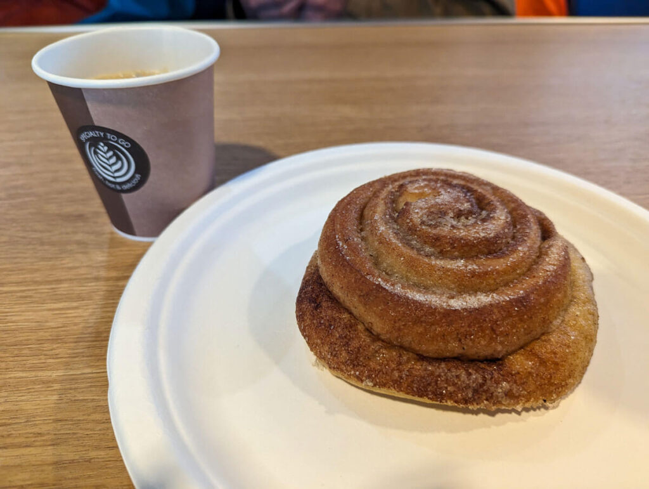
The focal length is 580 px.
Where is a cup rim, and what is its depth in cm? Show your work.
Location: (124, 81)
Edges: (32, 68), (218, 55)
Span in the image = √((218 - 32)² + (68 - 55)²) = 186 px
Physical span ≈ 7.5 cm
Distance = focal length · physical span / span in the image = 580 · 7.5 / 186 = 23.4 cm
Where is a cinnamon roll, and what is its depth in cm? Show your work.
Location: (449, 294)
Edges: (312, 260), (594, 333)
Span in the image = √((594 - 312)² + (333 - 260)²) = 291 px
Physical span ≈ 10.4 cm
Distance = focal length · physical span / span in the image = 580 · 10.4 / 291 = 20.7 cm
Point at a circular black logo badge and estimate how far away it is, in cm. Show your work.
Location: (113, 158)
Edges: (78, 128), (144, 183)
Span in the image = √((144 - 78)² + (183 - 128)²) = 86 px
Physical span ≈ 3.7 cm
Distance = focal length · physical span / span in the image = 580 · 3.7 / 86 = 25.0 cm
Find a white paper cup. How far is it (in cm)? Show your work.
Location: (139, 117)
Edges: (111, 28), (168, 222)
Span in the image = √((168 - 111)² + (222 - 28)²) = 202 px
Physical span ≈ 8.9 cm
Distance = focal length · physical span / span in the image = 580 · 8.9 / 202 = 25.6 cm
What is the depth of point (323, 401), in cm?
20.6
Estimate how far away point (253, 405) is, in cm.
20.4
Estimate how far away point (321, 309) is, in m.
0.22
